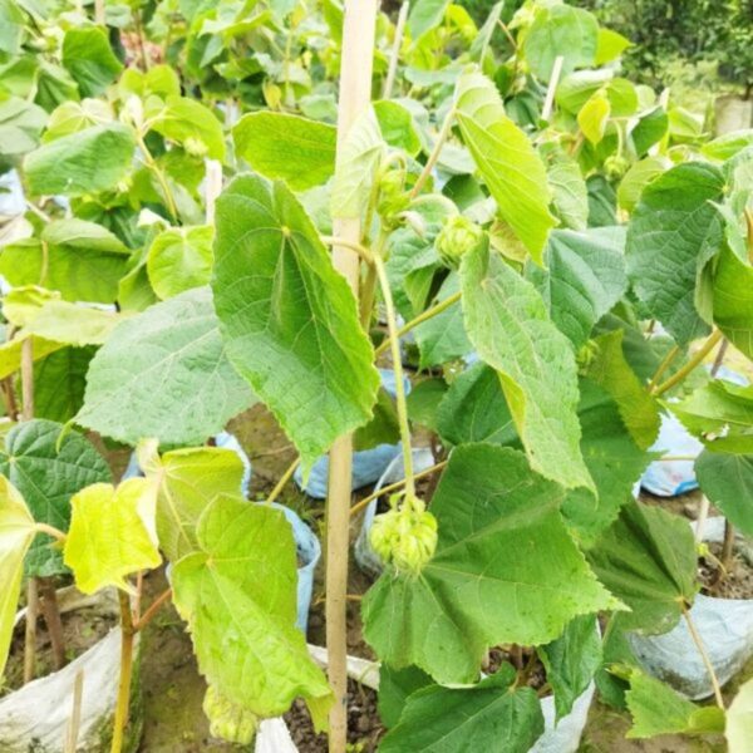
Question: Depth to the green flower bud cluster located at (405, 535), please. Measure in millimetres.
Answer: Its depth is about 759mm.

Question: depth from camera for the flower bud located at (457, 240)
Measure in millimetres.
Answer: Somewhere near 768mm.

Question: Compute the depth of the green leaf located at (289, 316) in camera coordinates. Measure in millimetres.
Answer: 759mm from the camera.

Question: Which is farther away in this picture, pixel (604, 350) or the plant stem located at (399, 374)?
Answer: Probably pixel (604, 350).

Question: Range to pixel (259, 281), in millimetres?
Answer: Close to 758mm.

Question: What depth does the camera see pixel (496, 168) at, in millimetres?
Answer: Around 752mm.

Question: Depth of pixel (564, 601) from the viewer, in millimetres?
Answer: Close to 847mm.

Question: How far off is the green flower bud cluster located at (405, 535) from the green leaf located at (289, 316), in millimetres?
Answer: Approximately 164mm.

